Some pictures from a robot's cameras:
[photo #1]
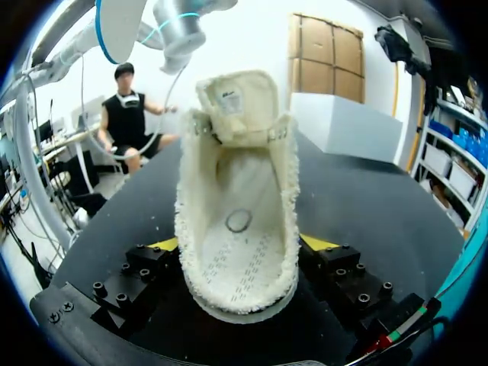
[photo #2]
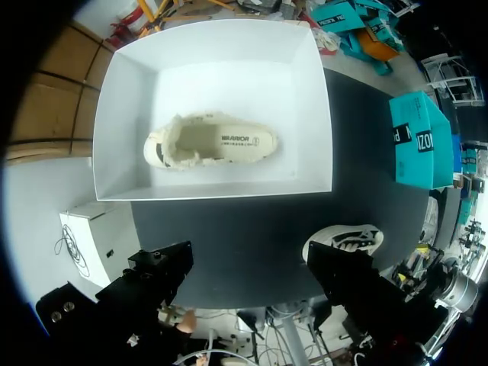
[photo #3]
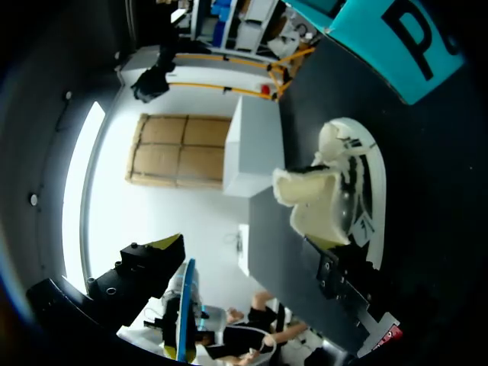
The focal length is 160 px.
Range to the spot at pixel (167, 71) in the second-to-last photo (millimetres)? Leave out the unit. 299
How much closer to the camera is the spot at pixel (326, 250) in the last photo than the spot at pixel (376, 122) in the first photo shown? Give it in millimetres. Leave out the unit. 225
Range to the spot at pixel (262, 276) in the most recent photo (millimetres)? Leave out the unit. 547
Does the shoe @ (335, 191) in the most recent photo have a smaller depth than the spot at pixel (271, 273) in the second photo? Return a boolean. true
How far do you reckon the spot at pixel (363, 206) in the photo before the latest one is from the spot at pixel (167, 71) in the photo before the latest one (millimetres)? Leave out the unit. 624
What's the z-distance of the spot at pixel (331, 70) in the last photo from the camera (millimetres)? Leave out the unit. 252
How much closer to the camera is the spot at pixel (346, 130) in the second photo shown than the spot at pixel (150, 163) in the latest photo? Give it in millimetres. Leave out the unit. 1090
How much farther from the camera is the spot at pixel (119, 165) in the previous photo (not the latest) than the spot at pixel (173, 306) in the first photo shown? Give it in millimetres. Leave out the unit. 176
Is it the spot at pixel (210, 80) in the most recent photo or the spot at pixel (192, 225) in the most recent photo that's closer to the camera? spot at pixel (192, 225) in the most recent photo
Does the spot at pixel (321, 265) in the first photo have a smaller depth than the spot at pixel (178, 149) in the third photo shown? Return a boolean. true
